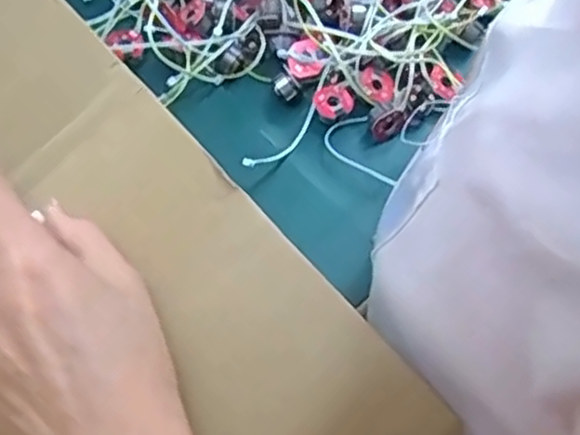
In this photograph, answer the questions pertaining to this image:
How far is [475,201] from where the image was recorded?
19.4 cm

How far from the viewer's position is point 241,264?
0.267 m

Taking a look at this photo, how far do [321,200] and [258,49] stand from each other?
94 mm

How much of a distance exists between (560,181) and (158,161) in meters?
0.181

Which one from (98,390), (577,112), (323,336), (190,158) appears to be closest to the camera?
(577,112)

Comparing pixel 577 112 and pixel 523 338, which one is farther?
pixel 523 338

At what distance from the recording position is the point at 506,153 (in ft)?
0.594

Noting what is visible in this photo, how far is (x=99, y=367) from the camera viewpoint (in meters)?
0.229

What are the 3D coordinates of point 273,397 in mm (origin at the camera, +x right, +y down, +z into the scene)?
(-6, 63, 249)

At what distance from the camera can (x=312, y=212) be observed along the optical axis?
1.214ft

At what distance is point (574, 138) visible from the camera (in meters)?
0.164

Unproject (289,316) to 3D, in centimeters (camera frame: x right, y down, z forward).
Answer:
(0.0, 3.6, 25.8)

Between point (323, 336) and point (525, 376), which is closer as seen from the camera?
point (525, 376)

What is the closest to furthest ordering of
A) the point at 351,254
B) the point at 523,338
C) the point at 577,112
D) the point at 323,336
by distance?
the point at 577,112
the point at 523,338
the point at 323,336
the point at 351,254

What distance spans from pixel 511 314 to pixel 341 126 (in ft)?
0.698

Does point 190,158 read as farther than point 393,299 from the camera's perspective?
Yes

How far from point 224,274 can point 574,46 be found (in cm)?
14.4

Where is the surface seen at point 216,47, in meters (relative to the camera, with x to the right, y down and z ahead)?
(-0.040, -0.092, 0.391)

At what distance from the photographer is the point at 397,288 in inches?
10.24

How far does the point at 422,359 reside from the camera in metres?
0.267

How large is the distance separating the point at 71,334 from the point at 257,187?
165 mm

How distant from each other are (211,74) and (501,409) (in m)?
0.244

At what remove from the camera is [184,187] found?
0.292 m
